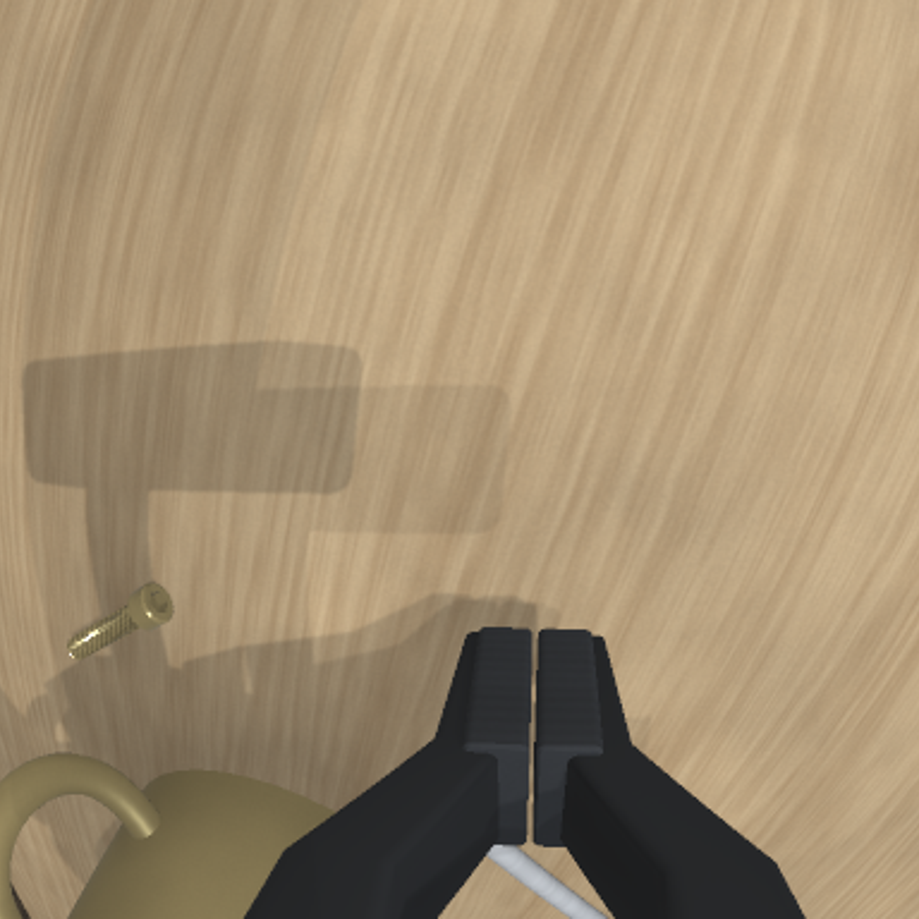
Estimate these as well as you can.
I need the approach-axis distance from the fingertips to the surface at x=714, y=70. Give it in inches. 1.0 inches
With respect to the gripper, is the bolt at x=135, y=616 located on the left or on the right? Left
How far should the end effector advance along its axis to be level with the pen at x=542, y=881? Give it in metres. 0.009 metres
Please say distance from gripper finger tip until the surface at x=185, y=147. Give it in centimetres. 11.2 centimetres
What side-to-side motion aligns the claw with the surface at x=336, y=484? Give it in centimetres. Left 3.6 centimetres
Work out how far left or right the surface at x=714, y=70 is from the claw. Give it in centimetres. Right 2.9 centimetres
